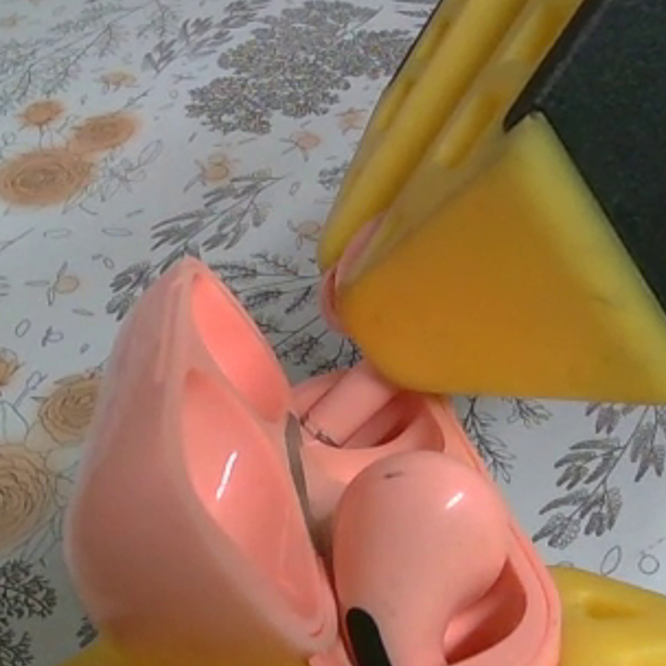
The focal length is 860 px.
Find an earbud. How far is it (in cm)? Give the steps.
Pixel: (421, 531)
Edge pixels: (331, 565), (504, 565)
Apparent span = 504 - 331 = 173 px
Actual span ≈ 1.4 cm
Depth = focal length · actual span / apparent span = 860 · 1.4 / 173 = 7.0 cm
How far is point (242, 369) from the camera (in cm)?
9.6
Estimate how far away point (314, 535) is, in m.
0.08
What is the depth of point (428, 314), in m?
0.10
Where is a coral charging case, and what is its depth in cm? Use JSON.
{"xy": [198, 570], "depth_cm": 5.5}
